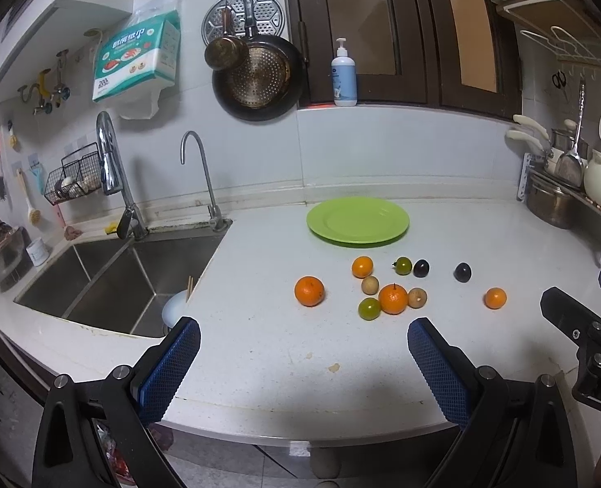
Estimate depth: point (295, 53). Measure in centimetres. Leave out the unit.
45
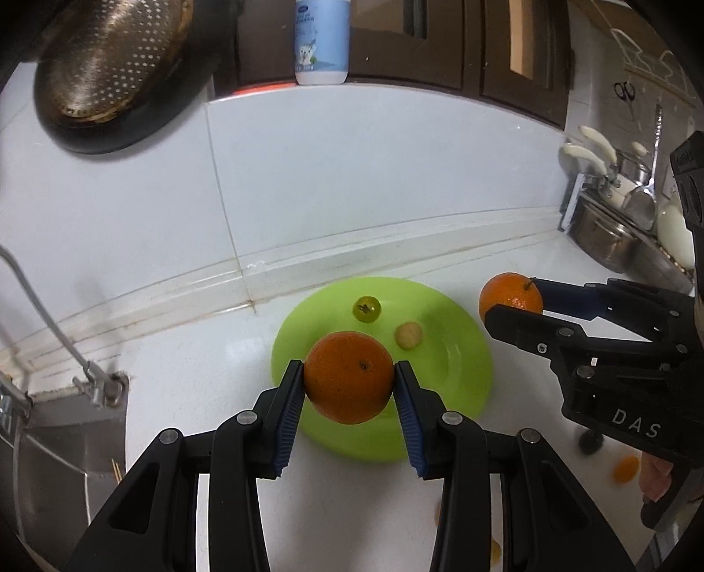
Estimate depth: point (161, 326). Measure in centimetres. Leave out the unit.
29
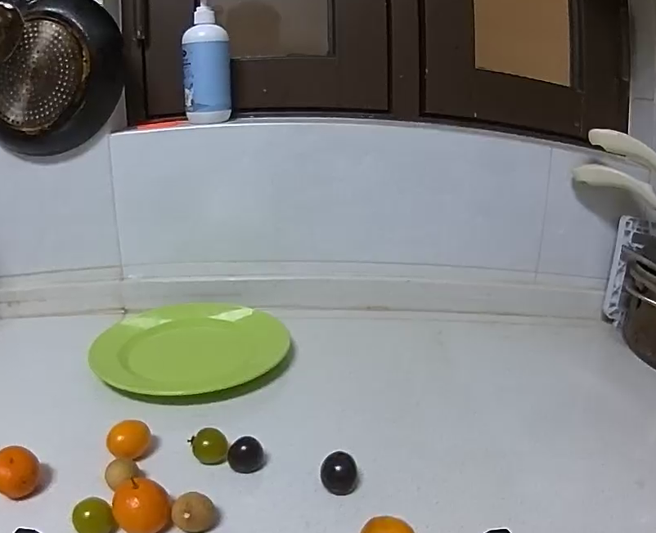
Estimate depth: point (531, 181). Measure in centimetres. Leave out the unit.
65
